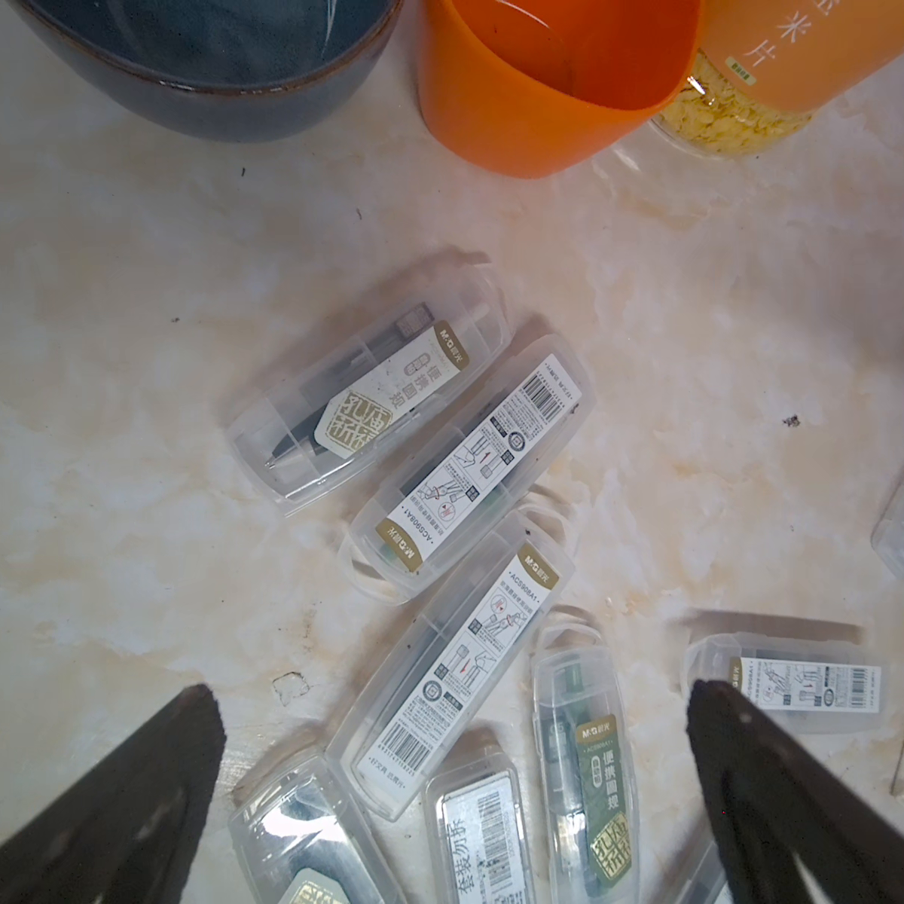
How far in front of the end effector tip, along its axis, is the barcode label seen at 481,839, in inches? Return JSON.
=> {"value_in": 2.3}
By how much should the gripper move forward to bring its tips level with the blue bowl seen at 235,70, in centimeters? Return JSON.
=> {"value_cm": 18.6}
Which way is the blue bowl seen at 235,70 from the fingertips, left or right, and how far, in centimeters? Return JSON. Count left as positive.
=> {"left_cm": 8.8}
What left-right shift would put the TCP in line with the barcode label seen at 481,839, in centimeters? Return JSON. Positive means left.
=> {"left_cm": -1.3}
